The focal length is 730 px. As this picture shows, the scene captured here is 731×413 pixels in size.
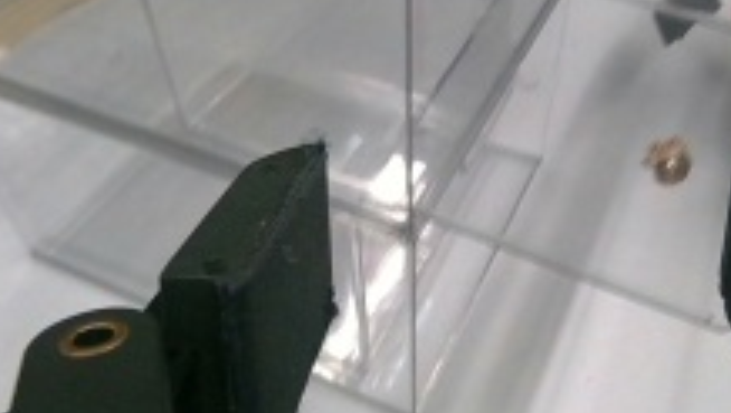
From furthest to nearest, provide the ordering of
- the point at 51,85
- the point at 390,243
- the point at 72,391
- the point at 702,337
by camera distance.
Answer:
the point at 702,337
the point at 51,85
the point at 390,243
the point at 72,391

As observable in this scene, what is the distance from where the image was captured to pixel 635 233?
339 mm

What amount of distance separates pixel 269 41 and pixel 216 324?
4.66 inches

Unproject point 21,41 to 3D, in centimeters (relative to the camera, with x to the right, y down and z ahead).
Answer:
(-10.3, -5.0, 23.3)

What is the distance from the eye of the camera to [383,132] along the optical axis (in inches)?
7.06

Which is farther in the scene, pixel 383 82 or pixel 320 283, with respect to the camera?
pixel 383 82

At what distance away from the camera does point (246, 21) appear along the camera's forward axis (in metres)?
0.179

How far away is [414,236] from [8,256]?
227 mm

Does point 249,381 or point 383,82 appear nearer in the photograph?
point 249,381

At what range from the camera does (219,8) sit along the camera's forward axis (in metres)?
0.180

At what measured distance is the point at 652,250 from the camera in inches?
13.04

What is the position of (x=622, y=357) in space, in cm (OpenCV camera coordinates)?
(10.7, 6.3, 29.5)

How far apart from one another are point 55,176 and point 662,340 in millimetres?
249

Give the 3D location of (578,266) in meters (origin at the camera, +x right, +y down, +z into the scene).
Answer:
(0.098, 0.028, 0.327)

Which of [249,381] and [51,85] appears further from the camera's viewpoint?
[51,85]

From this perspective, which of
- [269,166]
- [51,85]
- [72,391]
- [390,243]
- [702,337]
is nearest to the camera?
[72,391]

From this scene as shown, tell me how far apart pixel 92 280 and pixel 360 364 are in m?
0.127

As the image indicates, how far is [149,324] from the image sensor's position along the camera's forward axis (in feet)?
0.234

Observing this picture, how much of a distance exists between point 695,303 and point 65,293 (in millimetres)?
275

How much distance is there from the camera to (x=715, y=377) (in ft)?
0.937

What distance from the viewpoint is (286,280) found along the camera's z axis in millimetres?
84

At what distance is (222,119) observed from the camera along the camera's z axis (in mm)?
210

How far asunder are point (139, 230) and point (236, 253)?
230 mm
